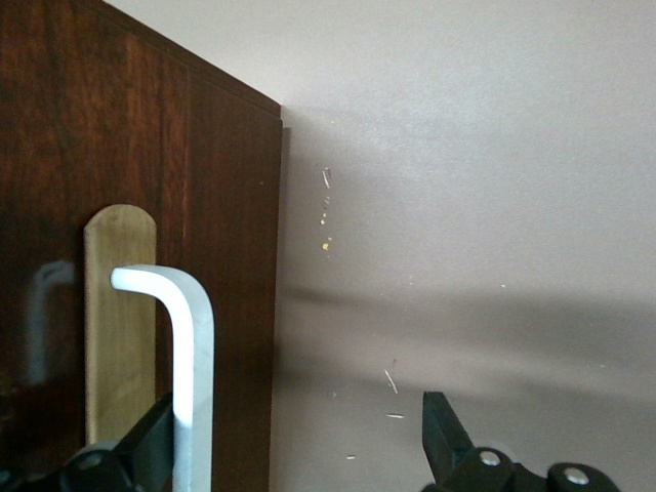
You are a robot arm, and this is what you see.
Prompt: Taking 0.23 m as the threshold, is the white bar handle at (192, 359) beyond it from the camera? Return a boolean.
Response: False

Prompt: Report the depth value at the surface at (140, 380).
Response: 0.157 m.

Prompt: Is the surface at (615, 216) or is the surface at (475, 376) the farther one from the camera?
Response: The surface at (475, 376).

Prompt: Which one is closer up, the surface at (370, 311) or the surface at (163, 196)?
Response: The surface at (163, 196).

